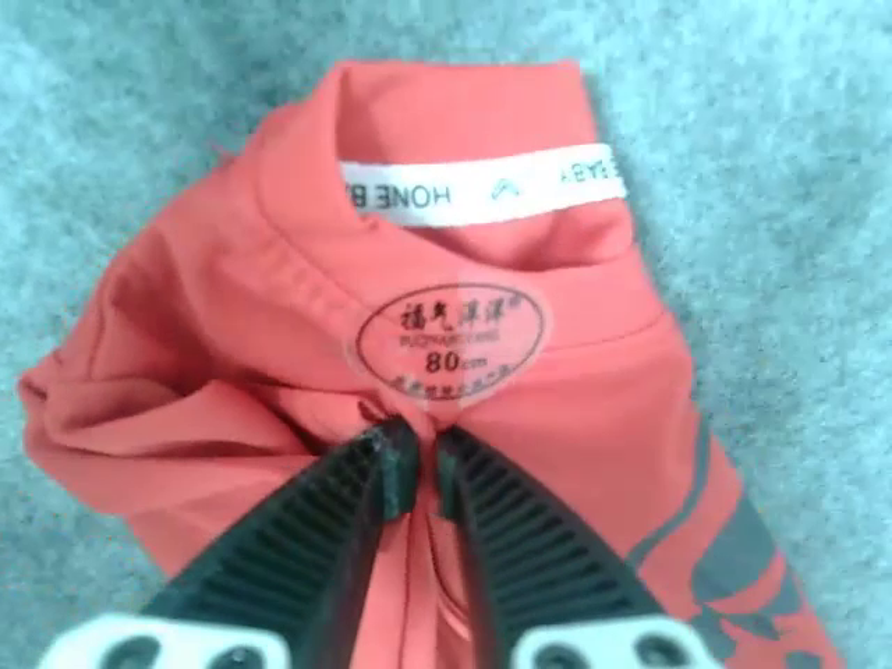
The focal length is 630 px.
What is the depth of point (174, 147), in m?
0.127
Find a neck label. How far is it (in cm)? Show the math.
Position in the image: (482, 184)
Edges: (482, 160), (486, 224)
Apparent size = sqrt((486 - 482)^2 + (224 - 160)^2) = 64 px
True size: about 1.2 cm
Depth = focal length * true size / apparent size = 630 * 1.2 / 64 = 11.8 cm
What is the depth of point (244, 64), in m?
0.123
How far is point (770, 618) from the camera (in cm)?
16.2
